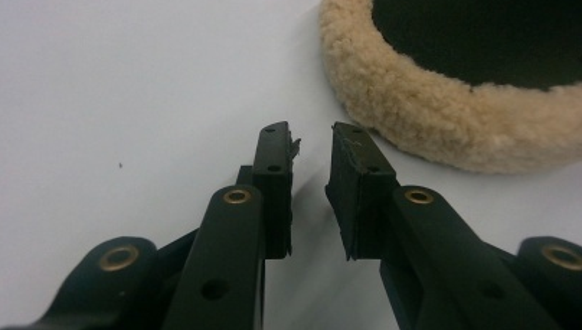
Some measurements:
**Find the distance between pixel (x=270, y=16) and the camera. (Unit: cm) Number only.**
16.5

**Measured from the camera, is pixel (x=196, y=54) farther than pixel (x=20, y=175)? Write 1 for yes and 0 for no.**
1

**Depth to pixel (x=576, y=154), please. (Unit: cm) Number only.**
9.4

**pixel (x=206, y=176) vs pixel (x=189, y=55), which is further away**
pixel (x=189, y=55)

